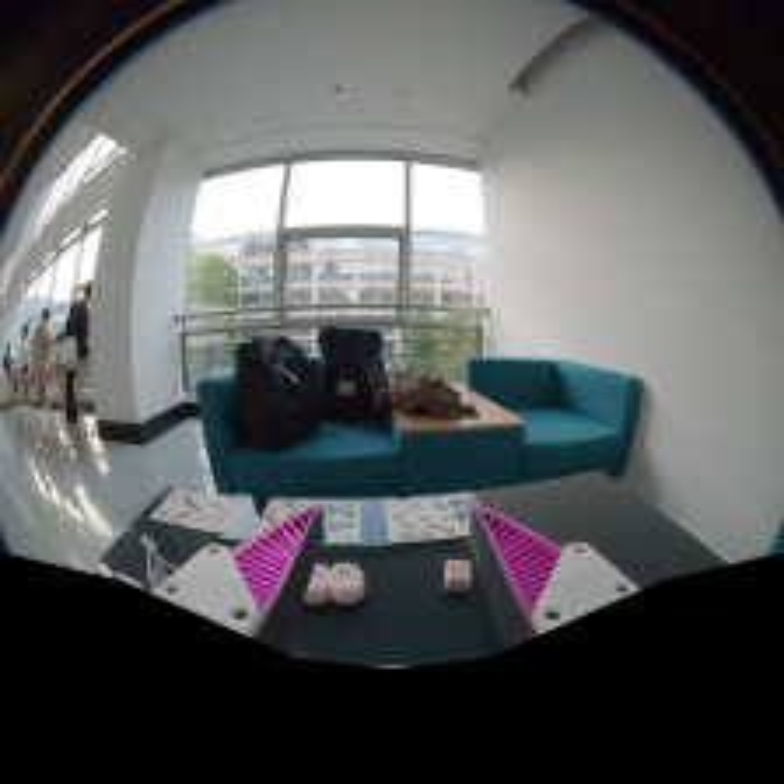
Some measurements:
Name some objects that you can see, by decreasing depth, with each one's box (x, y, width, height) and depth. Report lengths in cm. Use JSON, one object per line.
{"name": "teal sofa", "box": [196, 357, 444, 151], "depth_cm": 137.7}
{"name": "black backpack", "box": [318, 326, 67, 94], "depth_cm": 137.1}
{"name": "brown cloth bag", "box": [388, 368, 92, 52], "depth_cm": 109.0}
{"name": "black backpack", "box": [234, 336, 84, 116], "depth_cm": 96.2}
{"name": "sticker sheet", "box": [385, 494, 91, 48], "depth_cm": 58.8}
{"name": "sticker sheet", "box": [256, 497, 104, 45], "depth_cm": 58.2}
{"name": "sticker sheet", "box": [150, 490, 102, 42], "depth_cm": 53.9}
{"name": "small pink box", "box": [444, 560, 28, 32], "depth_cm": 39.4}

